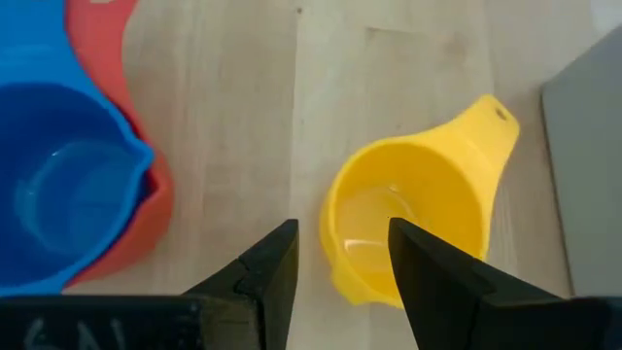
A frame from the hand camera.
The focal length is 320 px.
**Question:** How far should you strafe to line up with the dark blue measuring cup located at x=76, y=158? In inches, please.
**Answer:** Left: 5.0 in

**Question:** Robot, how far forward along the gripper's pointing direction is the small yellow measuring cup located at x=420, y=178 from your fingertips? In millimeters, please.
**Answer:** 63 mm

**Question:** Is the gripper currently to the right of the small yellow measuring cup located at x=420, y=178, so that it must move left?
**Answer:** No

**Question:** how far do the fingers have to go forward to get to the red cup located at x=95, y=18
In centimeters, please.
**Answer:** 5.5 cm

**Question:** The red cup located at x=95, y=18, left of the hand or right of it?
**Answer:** Left

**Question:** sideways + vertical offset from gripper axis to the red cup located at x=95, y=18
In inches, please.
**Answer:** Left: 4.1 in, up: 2.9 in

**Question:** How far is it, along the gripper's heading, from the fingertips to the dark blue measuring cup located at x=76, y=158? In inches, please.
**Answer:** 2.1 in

